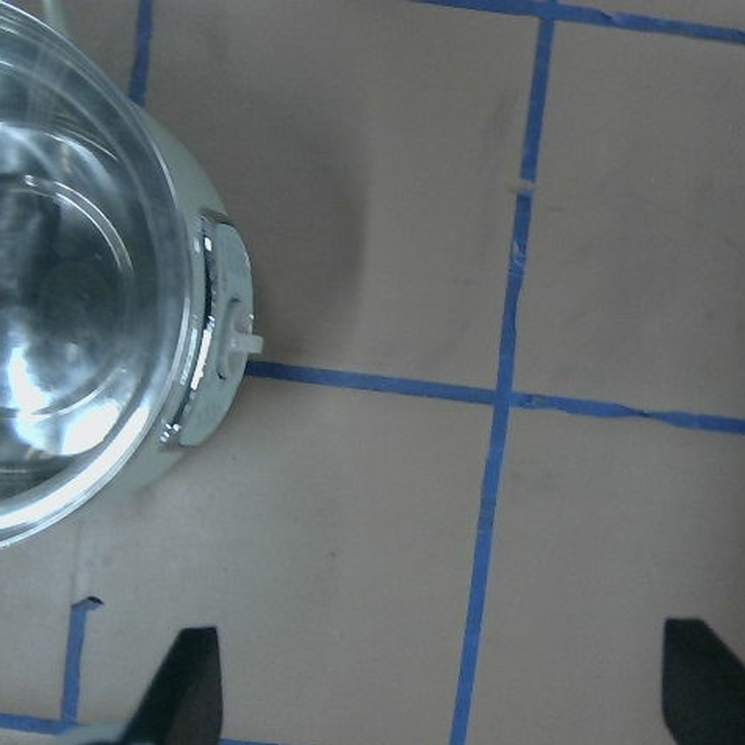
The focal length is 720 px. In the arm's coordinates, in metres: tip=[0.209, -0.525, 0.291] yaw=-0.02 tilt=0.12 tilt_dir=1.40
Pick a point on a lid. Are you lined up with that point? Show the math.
Lid: pixel (35, 362)
Spot straight below the gripper: (395, 481)
Gap right in the image ≈ -0.200 m
Gap up in the image ≈ 0.074 m
Image right, in the arm's axes = (cos(yaw), sin(yaw)) = (cos(-0.02), sin(-0.02)) = (1.000, -0.020)
Image up, in the arm's axes = (-sin(yaw), cos(yaw)) = (0.020, 1.000)
Move = gap right * image right + gap up * image up = -0.200 * (1.000, -0.020) + 0.074 * (0.020, 1.000) = (-0.199, 0.078) m
Target = tip + move = (0.209, -0.525) + (-0.199, 0.078) = (0.010, -0.447) m
Length of the move = sqrt((-0.199)^2 + 0.078^2) = 0.214 m
Lined up (within 0.02 m)? 0.214 >= 0.02, so no
